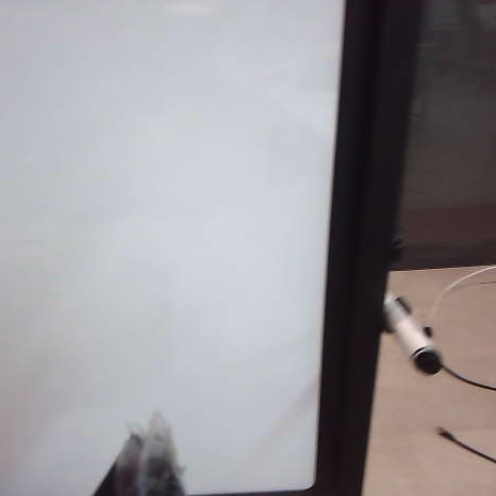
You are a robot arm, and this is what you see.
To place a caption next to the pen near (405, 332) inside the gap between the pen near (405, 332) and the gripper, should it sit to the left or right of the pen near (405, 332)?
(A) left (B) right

A

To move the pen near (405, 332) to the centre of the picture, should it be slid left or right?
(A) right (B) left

B

